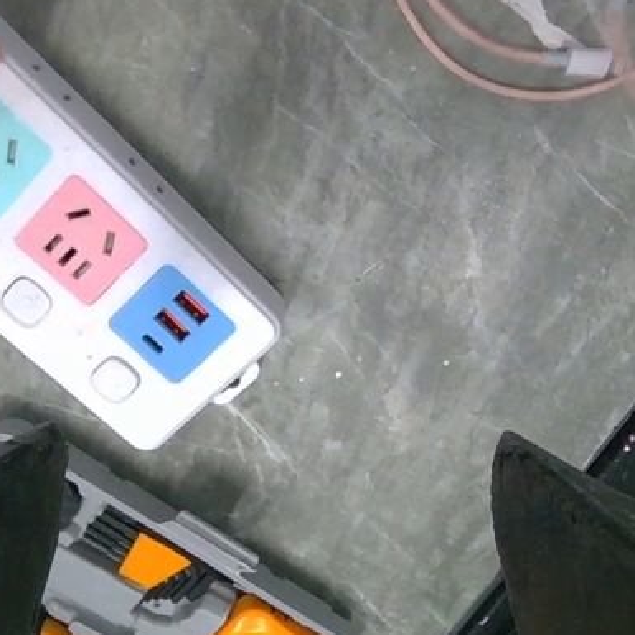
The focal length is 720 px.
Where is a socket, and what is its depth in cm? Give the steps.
Position in the image: (79, 238)
Endpoints: (42, 206), (119, 276)
Size in the image = √((119 − 42)² + (276 − 206)²) = 104 px
Real size ≈ 3.4 cm
Depth = focal length × real size ÷ size in the image = 720 × 3.4 ÷ 104 = 23.5 cm
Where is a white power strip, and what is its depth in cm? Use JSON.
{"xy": [122, 296], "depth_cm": 25.0}
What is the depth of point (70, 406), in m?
0.304
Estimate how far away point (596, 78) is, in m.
0.248
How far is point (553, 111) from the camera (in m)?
0.253
